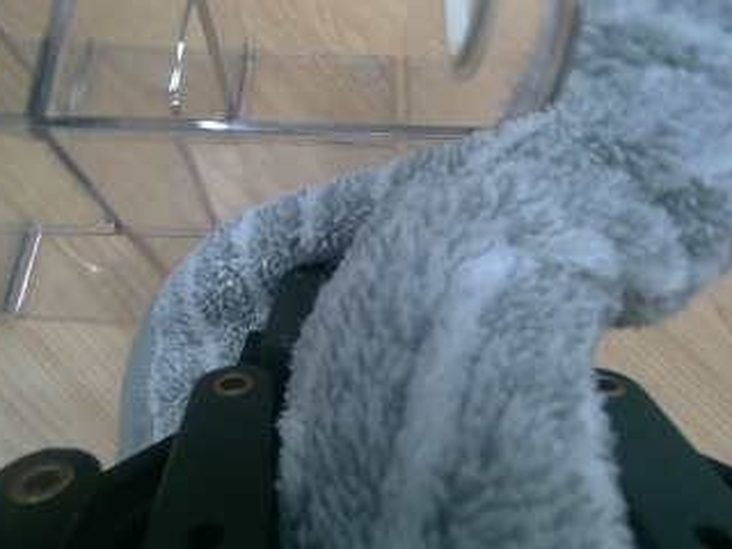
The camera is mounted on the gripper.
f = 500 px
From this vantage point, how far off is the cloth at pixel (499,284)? 67 millimeters
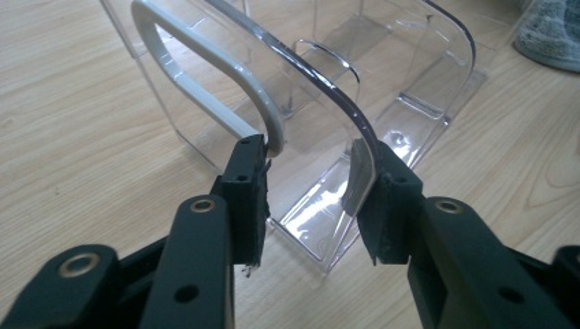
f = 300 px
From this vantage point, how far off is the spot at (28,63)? 280 millimeters
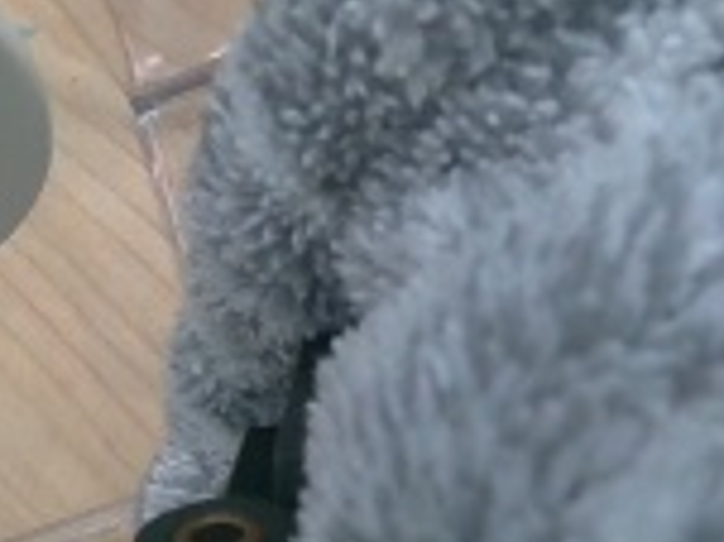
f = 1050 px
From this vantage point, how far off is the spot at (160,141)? 199 millimeters
